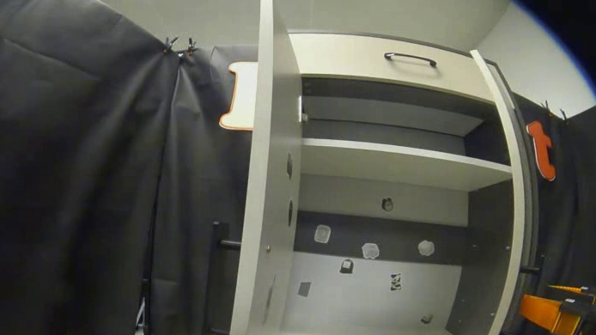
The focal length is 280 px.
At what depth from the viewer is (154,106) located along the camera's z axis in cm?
76.3

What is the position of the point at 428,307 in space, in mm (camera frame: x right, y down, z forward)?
(382, 376, 596)

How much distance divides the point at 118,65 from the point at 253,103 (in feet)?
1.362

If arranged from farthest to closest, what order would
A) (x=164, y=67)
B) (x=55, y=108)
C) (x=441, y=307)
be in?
1. (x=164, y=67)
2. (x=441, y=307)
3. (x=55, y=108)

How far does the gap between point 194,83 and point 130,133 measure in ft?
1.102

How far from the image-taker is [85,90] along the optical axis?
0.485 meters

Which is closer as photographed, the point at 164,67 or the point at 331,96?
the point at 331,96

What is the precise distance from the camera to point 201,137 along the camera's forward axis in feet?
2.701

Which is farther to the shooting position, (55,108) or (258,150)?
(55,108)

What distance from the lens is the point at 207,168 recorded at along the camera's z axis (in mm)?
795

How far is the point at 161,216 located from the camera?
2.420 feet

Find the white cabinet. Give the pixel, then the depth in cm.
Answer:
(398,164), 55.2 cm

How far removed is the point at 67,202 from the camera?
42.5cm

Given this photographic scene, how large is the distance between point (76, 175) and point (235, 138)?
0.466 meters

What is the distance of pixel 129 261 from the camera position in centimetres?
59.8

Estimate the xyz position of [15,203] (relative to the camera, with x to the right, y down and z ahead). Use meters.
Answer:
(-0.496, 0.036, 0.297)

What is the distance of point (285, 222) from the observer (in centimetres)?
31.1

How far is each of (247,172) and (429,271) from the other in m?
0.596
